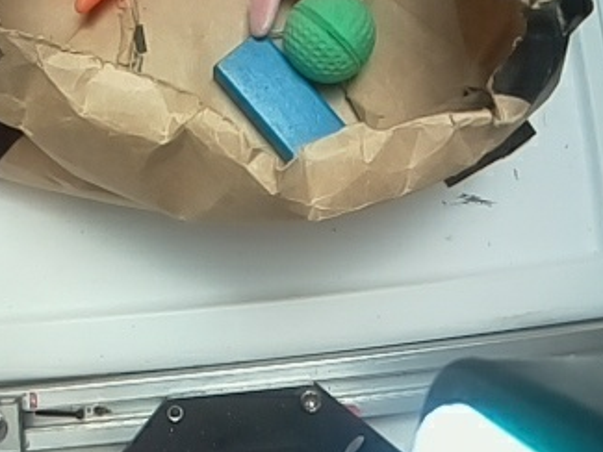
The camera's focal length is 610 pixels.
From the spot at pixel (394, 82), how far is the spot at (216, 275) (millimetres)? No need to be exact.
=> ~123 millimeters
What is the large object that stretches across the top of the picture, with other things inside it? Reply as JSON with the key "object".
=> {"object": "brown paper bag"}
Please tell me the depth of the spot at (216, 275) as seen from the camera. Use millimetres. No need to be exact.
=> Its depth is about 280 millimeters.
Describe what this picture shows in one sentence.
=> An open, crumpled brown paper bag holding a green ball, a blue block and a few partly visible items sits on a white surface, with a metal rail and dark gripper parts along the bottom.
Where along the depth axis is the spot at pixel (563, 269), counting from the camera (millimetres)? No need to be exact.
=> 312 millimeters.
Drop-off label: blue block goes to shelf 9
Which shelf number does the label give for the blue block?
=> Shelf 9
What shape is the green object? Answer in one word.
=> Sphere
